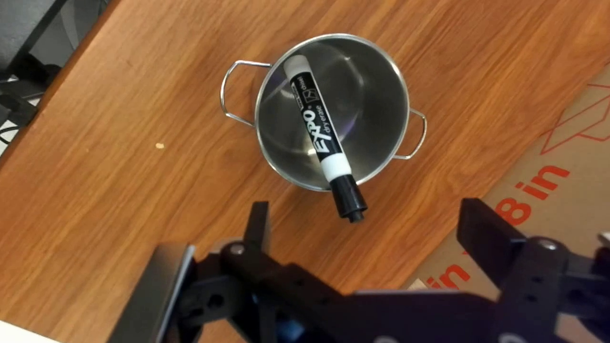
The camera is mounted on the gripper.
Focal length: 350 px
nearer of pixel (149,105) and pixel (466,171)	Pixel (149,105)
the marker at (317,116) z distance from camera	22.3 centimeters
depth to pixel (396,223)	33.8 centimeters
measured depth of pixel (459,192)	34.2 centimeters
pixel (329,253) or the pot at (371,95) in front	The pot at (371,95)
